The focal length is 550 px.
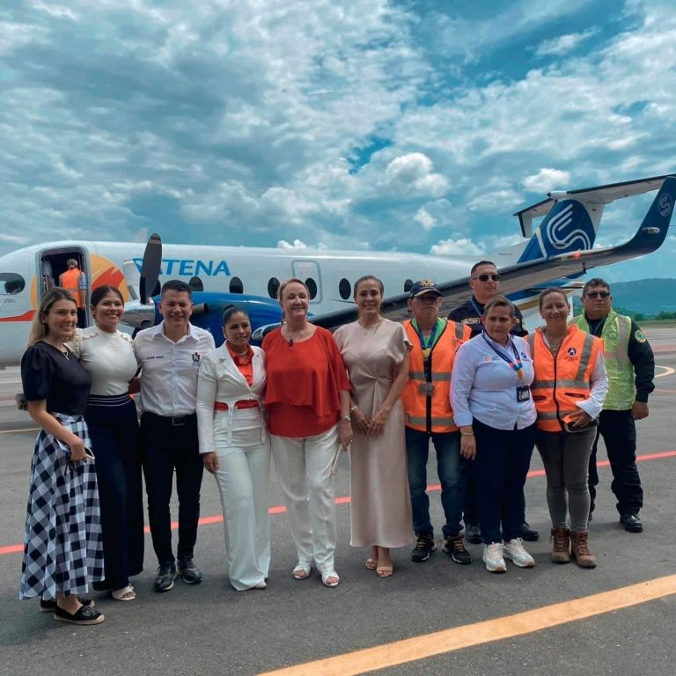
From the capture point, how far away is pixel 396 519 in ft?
11.5

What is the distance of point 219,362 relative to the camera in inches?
130

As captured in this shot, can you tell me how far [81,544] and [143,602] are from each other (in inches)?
20.8

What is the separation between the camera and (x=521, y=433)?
138 inches

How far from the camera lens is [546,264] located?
8.66 m

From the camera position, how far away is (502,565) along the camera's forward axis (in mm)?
3389

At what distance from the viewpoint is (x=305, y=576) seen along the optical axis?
3.40 meters

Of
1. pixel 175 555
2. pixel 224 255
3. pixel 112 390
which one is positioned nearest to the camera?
pixel 112 390

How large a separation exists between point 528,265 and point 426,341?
225 inches

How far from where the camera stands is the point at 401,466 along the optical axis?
3549 millimetres

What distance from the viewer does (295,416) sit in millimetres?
3354

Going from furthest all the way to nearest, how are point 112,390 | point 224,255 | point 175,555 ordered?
point 224,255 > point 175,555 > point 112,390

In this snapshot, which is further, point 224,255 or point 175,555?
point 224,255

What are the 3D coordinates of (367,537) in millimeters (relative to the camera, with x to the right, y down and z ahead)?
(190, 1283, 3559)

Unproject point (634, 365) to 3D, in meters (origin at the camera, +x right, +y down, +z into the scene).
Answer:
(2.23, 0.21, 4.17)

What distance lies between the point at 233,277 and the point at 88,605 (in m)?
8.46

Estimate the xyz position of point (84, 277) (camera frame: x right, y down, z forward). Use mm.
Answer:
(-4303, -1025, 9406)

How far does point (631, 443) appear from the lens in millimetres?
4188

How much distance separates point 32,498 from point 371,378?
6.55ft

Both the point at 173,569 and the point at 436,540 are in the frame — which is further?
the point at 436,540

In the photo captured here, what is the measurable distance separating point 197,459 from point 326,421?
2.73 feet

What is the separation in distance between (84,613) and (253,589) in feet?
2.97

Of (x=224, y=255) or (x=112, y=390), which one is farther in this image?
(x=224, y=255)
